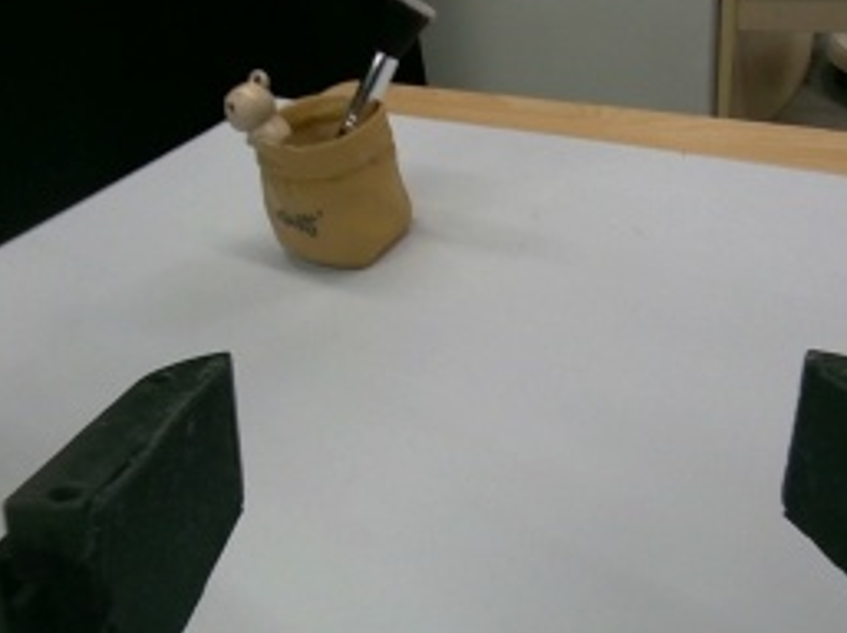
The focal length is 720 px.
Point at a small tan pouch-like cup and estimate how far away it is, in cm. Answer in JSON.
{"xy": [337, 202], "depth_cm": 38.1}
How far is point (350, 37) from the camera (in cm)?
157.3
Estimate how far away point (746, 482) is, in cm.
25.2
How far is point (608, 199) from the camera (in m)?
0.417
